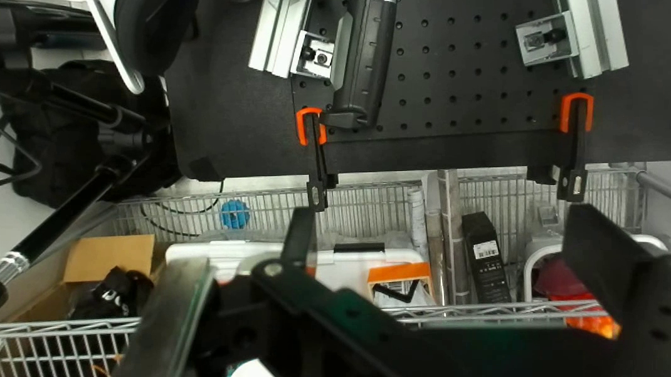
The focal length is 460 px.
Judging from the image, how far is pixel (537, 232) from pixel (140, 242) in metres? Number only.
0.955
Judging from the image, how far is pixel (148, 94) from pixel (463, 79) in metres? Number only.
0.995
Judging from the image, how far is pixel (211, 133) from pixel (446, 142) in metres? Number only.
0.260
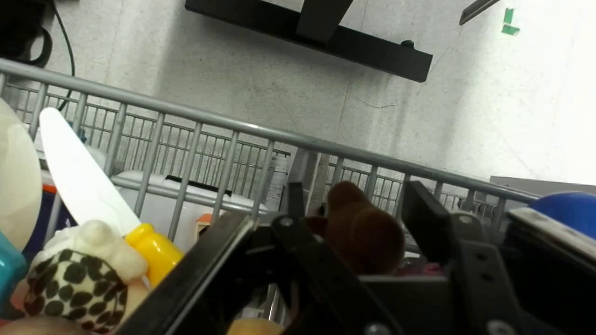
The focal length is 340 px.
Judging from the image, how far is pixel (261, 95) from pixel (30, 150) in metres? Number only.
0.770
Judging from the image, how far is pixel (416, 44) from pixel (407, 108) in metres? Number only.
0.179
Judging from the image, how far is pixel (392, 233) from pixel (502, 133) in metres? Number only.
1.002
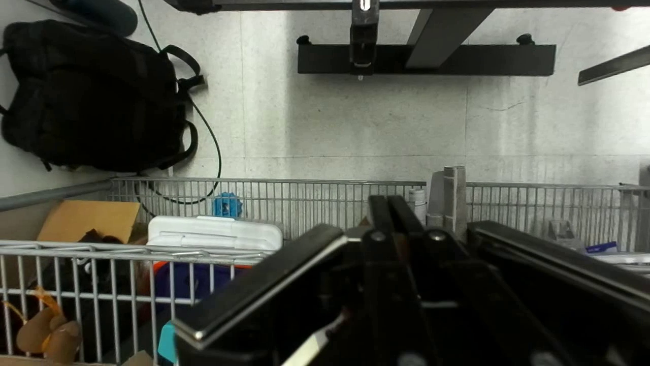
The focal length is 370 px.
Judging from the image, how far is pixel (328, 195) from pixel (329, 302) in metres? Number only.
0.889
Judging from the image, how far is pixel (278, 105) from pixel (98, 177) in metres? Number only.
0.529
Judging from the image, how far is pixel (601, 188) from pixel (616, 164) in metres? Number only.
0.135
